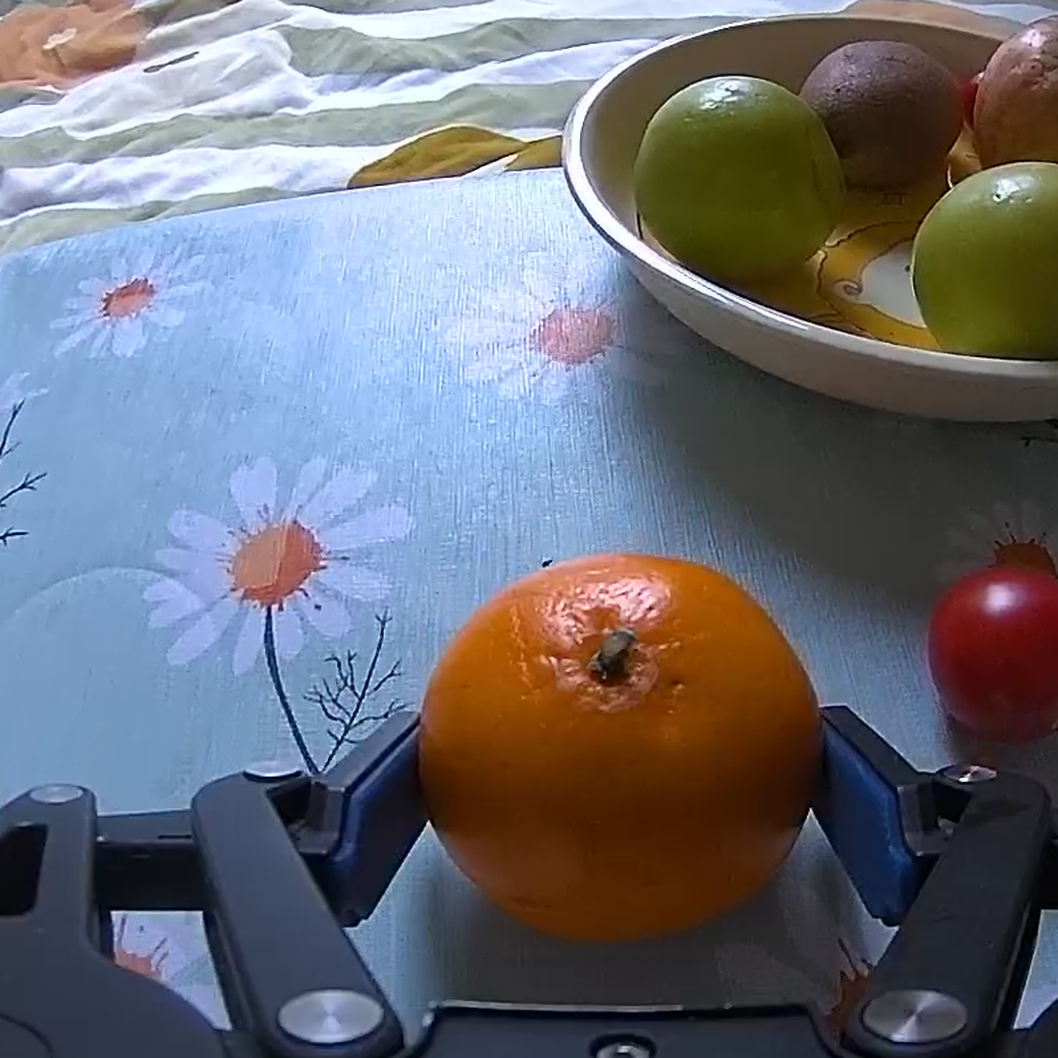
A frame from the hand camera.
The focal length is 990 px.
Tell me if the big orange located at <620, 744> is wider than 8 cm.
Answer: no
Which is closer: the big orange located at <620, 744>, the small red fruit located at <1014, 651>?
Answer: the big orange
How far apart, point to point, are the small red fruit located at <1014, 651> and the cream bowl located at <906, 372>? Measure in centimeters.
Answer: 6.2 cm
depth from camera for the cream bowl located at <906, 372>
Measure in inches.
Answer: 7.6 in
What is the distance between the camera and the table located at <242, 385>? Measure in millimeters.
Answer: 250 mm
